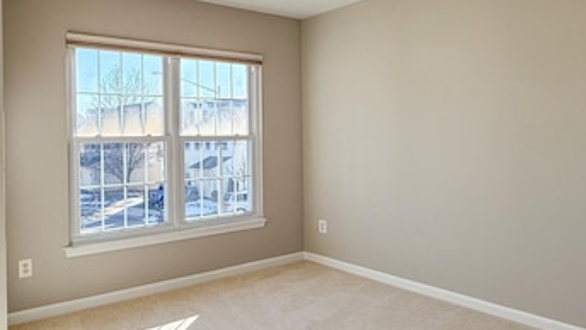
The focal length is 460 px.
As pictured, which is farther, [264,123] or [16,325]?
[264,123]

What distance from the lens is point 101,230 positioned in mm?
3334

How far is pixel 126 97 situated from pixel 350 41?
6.71ft

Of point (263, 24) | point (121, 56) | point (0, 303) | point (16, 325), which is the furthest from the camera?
point (263, 24)

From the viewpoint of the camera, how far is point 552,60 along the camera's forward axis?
322 cm

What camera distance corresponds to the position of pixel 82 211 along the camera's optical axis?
3.24 metres

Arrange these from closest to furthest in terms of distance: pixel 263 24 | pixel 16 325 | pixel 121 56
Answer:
pixel 16 325
pixel 121 56
pixel 263 24

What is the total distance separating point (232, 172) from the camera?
4.25 m

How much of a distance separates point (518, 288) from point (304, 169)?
1995 mm

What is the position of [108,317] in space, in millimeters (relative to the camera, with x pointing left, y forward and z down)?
(1287, 3066, 1060)

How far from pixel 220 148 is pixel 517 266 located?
233 centimetres

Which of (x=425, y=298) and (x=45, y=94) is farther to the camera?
(x=425, y=298)

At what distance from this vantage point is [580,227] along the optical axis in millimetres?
3206

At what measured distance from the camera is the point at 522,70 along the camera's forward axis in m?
3.35

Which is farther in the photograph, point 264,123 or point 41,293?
point 264,123

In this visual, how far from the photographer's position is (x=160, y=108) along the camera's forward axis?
12.0ft

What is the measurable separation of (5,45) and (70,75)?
1.62 ft

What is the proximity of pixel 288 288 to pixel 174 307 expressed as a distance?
3.20 feet

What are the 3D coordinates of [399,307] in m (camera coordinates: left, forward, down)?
(-0.71, 3.62, 1.01)

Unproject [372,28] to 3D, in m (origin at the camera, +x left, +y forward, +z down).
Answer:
(-0.63, 4.09, -1.17)

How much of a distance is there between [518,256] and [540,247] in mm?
150

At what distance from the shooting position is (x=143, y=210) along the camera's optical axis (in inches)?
141

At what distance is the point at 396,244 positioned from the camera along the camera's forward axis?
13.4ft
